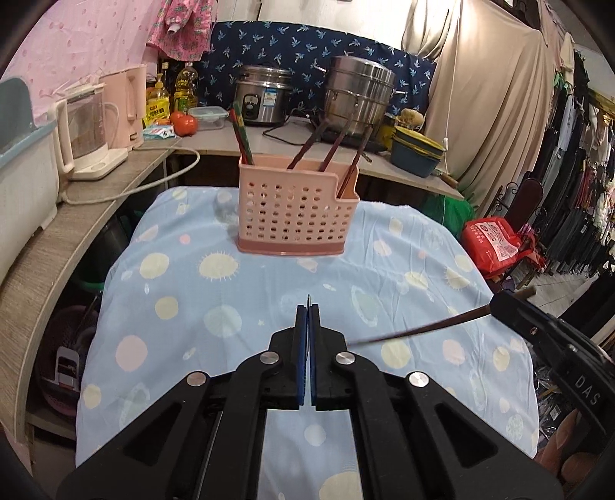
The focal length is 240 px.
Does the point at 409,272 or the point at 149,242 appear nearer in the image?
the point at 149,242

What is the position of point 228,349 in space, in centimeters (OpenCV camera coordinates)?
(-9.4, 11.7, 25.1)

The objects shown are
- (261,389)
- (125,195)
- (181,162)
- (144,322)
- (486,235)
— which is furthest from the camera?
(486,235)

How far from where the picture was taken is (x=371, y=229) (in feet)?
1.584

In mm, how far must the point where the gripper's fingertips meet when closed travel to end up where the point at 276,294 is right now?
203

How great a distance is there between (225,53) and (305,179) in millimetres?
1081

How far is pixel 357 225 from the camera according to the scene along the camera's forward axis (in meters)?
0.482

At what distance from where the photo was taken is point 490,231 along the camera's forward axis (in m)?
0.934

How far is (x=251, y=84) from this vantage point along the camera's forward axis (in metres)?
0.734

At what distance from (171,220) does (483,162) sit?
1.523 meters

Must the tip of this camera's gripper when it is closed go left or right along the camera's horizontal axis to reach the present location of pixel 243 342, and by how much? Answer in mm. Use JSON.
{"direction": "left", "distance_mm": 78}

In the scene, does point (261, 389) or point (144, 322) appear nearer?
point (261, 389)

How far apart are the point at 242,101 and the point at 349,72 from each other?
428 mm

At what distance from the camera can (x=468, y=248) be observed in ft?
3.076

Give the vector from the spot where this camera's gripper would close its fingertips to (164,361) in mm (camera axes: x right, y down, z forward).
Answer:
(-166, 95, 84)

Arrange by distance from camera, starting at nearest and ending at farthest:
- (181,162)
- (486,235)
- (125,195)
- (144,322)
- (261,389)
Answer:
1. (261,389)
2. (144,322)
3. (125,195)
4. (181,162)
5. (486,235)

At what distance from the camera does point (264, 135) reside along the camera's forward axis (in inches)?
30.73

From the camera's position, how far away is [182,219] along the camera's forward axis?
1.265ft

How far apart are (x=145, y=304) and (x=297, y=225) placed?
0.834ft

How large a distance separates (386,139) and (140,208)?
40.74 inches

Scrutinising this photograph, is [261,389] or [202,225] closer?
[261,389]

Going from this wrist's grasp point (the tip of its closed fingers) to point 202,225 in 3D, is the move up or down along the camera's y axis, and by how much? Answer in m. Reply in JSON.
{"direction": "up", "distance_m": 0.079}

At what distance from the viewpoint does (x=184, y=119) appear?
0.645 m

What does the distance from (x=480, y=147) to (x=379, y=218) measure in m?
1.129

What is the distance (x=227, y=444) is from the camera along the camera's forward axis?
0.039 m

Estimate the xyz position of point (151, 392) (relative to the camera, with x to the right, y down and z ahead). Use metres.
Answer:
(-0.172, 0.157, 0.181)

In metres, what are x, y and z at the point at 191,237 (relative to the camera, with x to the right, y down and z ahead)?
(-0.200, -0.021, 0.373)
